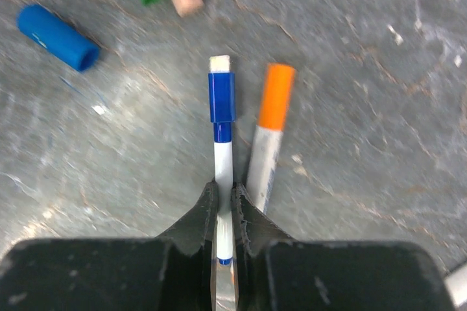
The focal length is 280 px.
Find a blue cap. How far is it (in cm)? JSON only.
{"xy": [53, 35], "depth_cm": 12.2}
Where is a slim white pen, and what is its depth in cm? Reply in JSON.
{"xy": [221, 77], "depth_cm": 12.6}
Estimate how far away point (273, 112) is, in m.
0.134
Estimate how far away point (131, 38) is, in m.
0.135
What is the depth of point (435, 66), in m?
0.135
